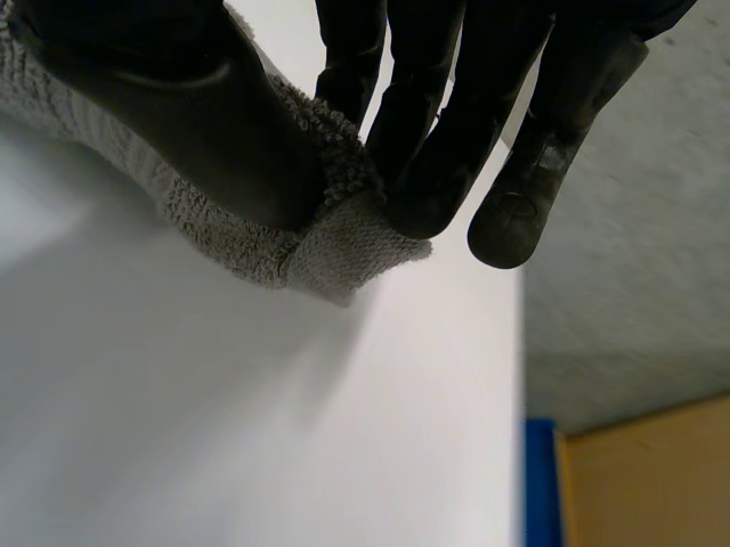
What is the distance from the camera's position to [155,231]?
0.177m

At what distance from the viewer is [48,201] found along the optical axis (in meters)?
0.152

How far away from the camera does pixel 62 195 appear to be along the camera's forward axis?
0.510 feet

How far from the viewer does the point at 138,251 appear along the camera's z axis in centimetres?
16.9

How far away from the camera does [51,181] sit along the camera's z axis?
0.154 metres
